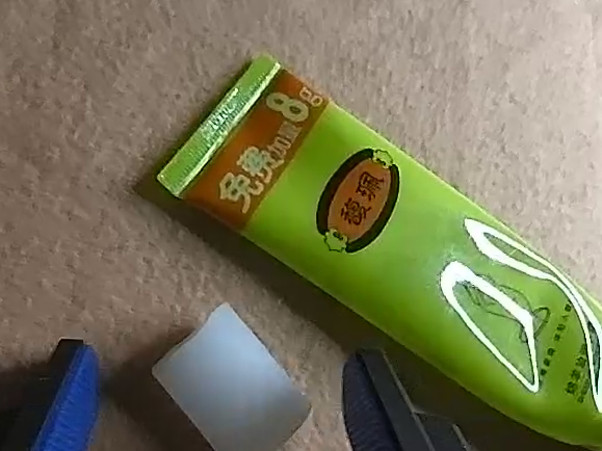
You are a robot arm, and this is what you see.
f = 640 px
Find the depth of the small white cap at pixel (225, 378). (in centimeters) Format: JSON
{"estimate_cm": 11.9}

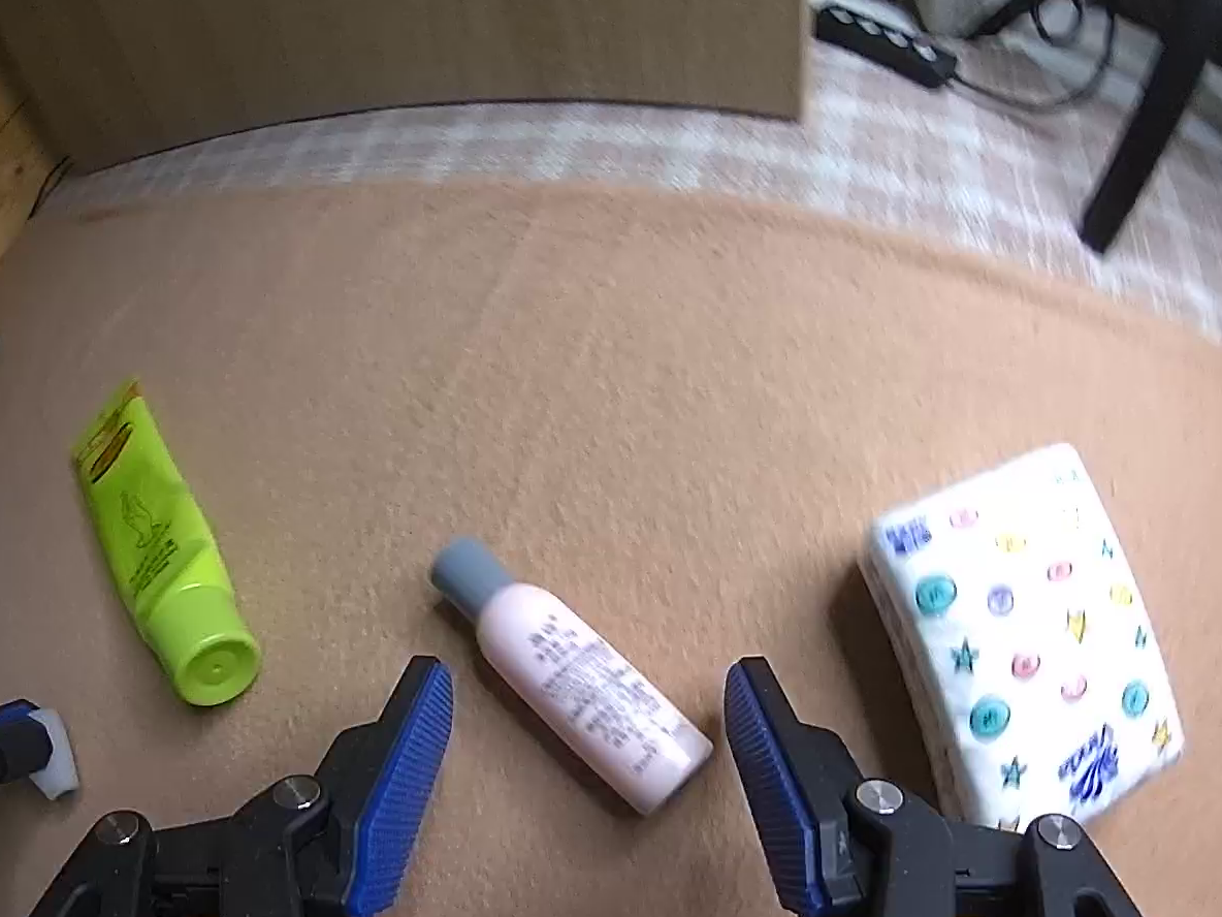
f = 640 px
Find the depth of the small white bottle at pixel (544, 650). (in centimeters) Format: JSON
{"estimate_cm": 12.5}

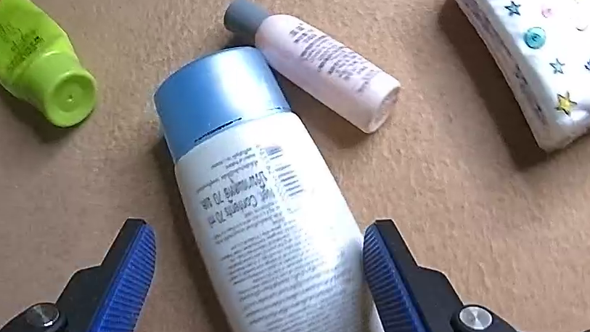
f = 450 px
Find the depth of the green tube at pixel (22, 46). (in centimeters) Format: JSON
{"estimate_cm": 19.9}

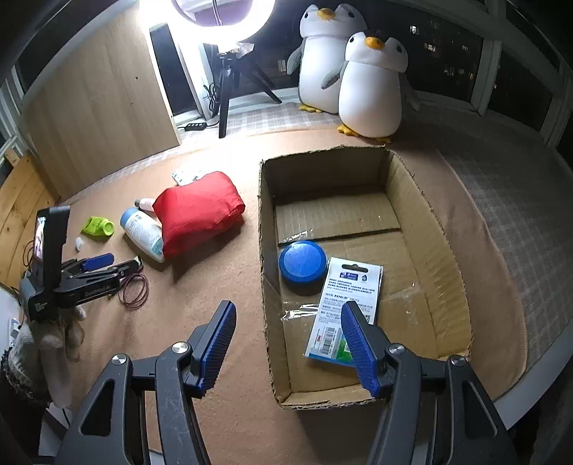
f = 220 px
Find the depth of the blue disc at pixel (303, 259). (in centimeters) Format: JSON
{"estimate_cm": 22.7}

